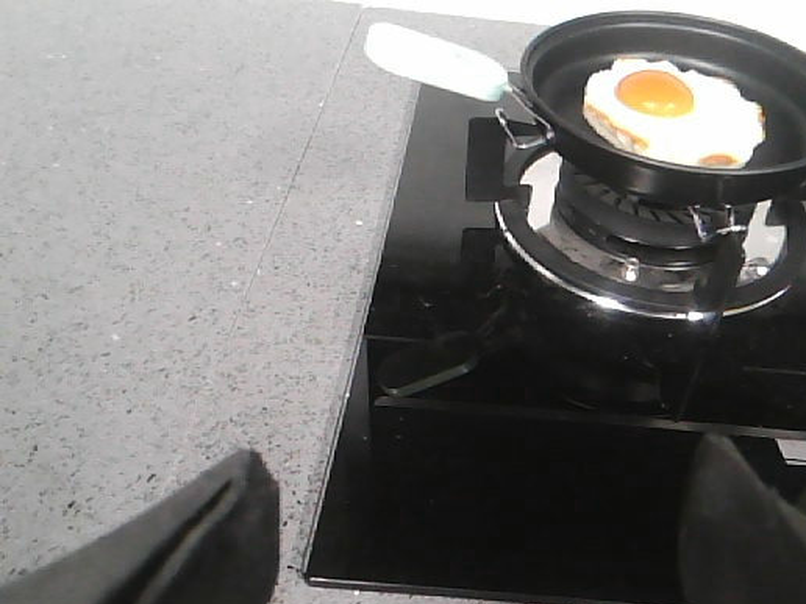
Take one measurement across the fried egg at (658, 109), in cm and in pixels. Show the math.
True size ≈ 9.2 cm
Edge pixels: (587, 88), (762, 141)
Size in the image = sqrt((762 - 587)^2 + (141 - 88)^2) = 183 px
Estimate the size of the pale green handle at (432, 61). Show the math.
True size ≈ 6.4 cm
Edge pixels: (365, 40), (508, 85)
Size in the image = sqrt((508 - 365)^2 + (85 - 40)^2) = 150 px
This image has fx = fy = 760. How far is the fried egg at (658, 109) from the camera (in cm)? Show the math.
Depth = focal length * true size / size in the image = 760 * 9.2 / 183 = 38.2 cm
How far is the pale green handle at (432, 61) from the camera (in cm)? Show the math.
Depth = focal length * true size / size in the image = 760 * 6.4 / 150 = 32.4 cm
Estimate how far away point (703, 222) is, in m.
0.35
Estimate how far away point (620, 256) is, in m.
0.40
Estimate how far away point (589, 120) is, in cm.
39.2
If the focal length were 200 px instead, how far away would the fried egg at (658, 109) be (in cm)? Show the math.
Depth = focal length * true size / size in the image = 200 * 9.2 / 183 = 10.1 cm
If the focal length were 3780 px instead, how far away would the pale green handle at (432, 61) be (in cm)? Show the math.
Depth = focal length * true size / size in the image = 3780 * 6.4 / 150 = 161.3 cm
